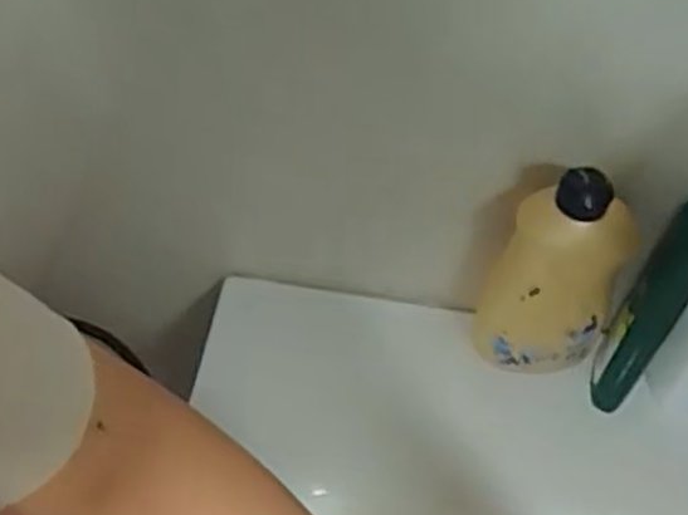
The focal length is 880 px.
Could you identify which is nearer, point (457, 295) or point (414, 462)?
point (414, 462)

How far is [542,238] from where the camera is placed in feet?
1.77

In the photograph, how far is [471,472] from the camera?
1.992 ft

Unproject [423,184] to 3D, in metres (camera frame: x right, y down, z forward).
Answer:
(0.055, -0.051, 0.605)

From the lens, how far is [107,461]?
31.6cm

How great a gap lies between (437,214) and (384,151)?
0.06 m

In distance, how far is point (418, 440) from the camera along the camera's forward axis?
61.4 centimetres

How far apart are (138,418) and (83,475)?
0.03 m

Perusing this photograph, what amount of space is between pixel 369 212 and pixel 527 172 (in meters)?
0.11

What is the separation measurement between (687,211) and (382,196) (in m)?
0.20

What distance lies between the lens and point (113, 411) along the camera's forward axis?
0.32 m

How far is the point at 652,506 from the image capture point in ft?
1.96

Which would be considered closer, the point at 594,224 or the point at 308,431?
the point at 594,224

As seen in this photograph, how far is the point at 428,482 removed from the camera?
611 mm

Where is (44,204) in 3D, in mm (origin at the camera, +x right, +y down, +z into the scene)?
(-197, -35, 583)

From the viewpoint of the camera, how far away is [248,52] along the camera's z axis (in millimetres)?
523

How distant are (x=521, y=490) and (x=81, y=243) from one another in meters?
0.34

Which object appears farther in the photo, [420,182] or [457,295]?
[457,295]

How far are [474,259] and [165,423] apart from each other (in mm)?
359

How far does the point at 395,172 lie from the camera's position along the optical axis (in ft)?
1.97

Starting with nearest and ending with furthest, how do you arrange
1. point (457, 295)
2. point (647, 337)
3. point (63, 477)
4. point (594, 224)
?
point (63, 477), point (594, 224), point (647, 337), point (457, 295)

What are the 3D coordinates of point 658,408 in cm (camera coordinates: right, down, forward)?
(23.0, 11.1, 64.0)

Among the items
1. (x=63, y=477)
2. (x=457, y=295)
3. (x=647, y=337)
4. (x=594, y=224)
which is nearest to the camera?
(x=63, y=477)
